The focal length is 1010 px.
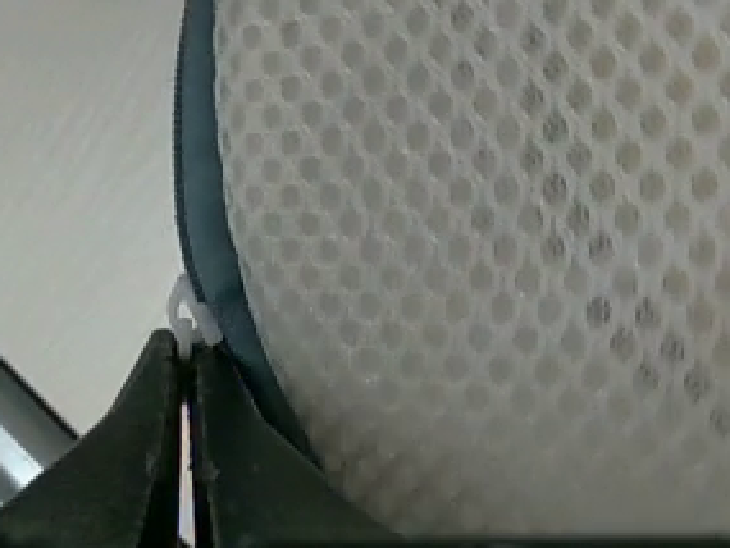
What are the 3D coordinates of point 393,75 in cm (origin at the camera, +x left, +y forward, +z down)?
(-0.4, 13.4, -2.6)

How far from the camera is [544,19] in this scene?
0.127m

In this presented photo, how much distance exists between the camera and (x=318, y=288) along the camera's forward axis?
14.1cm

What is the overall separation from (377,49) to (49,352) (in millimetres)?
171

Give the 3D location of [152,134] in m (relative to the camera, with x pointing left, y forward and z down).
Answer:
(0.055, 0.261, -0.037)

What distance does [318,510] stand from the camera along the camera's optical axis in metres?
0.087

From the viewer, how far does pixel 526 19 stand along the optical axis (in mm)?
128

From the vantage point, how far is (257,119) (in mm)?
137

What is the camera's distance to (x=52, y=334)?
27.0 cm

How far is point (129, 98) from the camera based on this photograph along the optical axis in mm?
263

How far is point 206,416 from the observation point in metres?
0.112

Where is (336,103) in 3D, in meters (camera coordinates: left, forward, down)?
(0.004, 0.135, -0.023)

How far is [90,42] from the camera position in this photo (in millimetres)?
266
